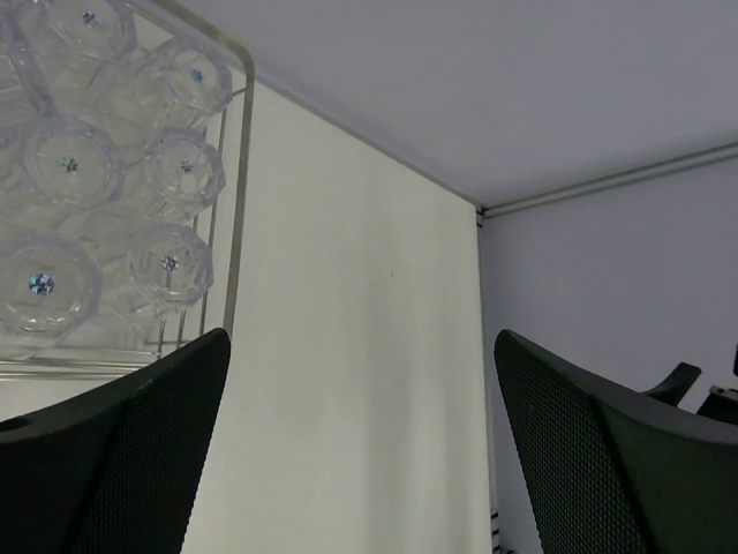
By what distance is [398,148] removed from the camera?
76.2 centimetres

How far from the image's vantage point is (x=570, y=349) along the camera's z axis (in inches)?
34.99

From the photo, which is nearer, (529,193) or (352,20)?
(352,20)

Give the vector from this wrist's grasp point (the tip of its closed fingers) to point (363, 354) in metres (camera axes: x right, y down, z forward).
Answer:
(-0.006, 0.089, 0.497)

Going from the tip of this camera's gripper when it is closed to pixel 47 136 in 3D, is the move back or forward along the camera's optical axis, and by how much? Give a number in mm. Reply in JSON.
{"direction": "forward", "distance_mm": 138}

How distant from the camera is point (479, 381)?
0.883 meters

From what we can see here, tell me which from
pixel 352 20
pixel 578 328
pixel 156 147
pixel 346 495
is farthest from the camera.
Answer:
pixel 578 328

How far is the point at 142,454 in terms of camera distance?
0.301 feet

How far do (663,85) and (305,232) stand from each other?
1.704 ft

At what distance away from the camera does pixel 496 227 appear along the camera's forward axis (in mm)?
1033

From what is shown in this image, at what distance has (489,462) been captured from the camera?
884 mm

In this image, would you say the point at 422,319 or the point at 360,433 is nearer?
the point at 360,433

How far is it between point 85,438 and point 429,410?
0.713 metres

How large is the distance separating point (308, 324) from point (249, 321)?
87 millimetres

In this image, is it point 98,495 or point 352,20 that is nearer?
point 98,495

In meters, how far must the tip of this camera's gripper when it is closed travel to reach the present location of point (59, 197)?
0.252

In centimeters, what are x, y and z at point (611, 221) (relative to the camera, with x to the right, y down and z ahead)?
(46.6, -11.3, 86.8)

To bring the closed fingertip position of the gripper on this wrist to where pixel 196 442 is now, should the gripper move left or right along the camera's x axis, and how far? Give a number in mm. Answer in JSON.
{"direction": "left", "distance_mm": 43}

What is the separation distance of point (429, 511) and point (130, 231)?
0.609 metres

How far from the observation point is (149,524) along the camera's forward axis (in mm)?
95

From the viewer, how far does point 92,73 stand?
0.316 meters

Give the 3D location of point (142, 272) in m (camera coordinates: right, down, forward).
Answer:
(-0.163, -0.005, 0.323)

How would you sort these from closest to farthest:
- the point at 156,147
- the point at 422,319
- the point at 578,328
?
the point at 156,147 < the point at 422,319 < the point at 578,328

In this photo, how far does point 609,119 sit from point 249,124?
531 mm

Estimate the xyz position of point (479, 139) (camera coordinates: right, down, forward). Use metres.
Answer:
(0.178, -0.229, 0.737)

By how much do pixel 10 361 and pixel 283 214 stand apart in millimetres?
319

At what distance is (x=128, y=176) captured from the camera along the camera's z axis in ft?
1.081
